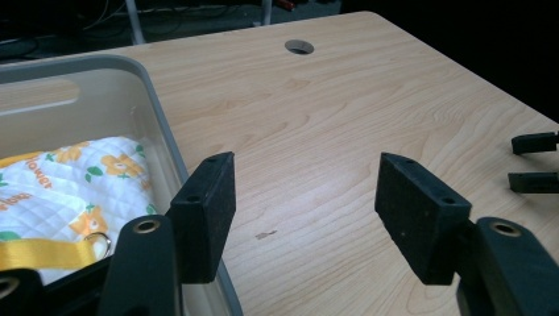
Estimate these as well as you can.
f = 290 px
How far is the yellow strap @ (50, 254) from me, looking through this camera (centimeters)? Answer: About 17.9 centimeters.
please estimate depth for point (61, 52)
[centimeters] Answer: About 147.3 centimeters.
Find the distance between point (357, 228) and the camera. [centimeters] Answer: About 26.4 centimeters.
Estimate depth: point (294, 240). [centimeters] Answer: About 24.9 centimeters.
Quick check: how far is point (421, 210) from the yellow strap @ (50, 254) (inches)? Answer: About 8.5 inches.
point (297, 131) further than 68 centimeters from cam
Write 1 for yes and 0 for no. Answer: 0
